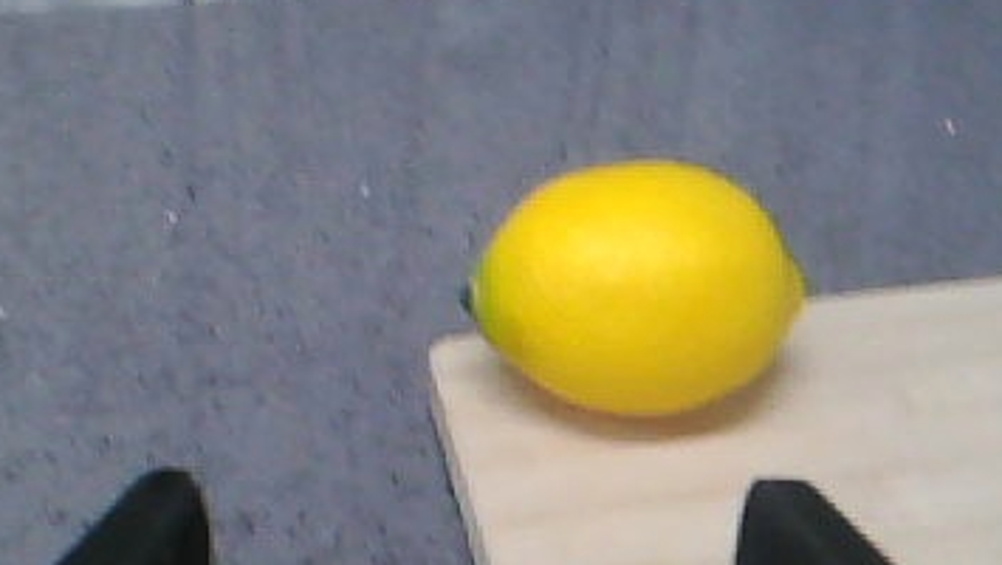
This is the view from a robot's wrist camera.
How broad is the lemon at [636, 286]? 78 millimetres
